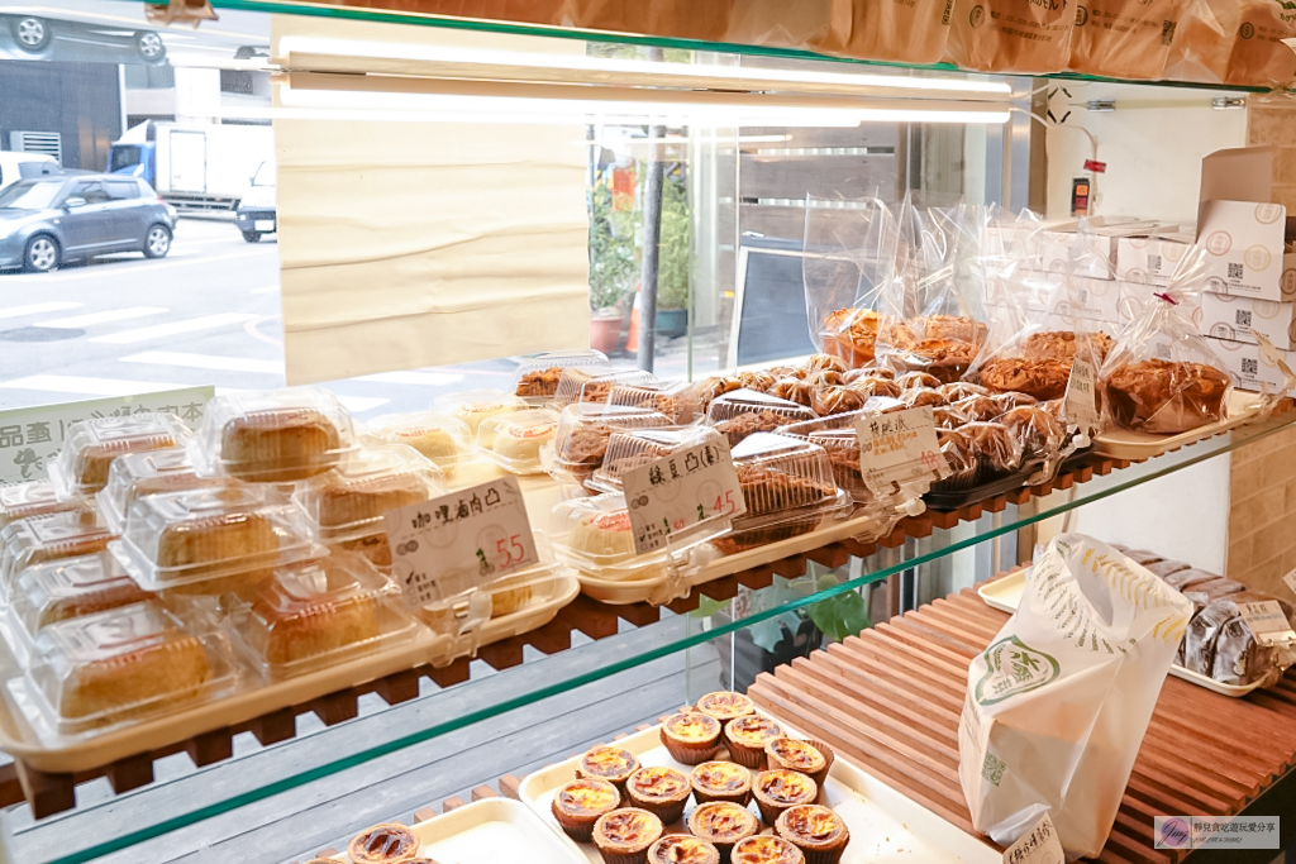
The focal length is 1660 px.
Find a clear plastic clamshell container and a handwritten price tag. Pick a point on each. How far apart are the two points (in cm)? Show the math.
Clear plastic clamshell container: pixel (125, 667), depth ≈ 103.7 cm
Handwritten price tag: pixel (460, 542), depth ≈ 111.3 cm
Gap across the image ≈ 21.2 cm
Depth gap = 111.3 - 103.7 = 7.6 cm
Straight-line distance = sqrt(gap across the image^2 + depth gap^2) = sqrt(21.2^2 + 7.6^2) = 22.5 cm
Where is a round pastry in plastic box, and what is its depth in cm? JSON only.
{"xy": [274, 435], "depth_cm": 124.3}
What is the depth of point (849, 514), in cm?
135.4
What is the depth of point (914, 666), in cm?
184.2
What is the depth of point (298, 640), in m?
1.085
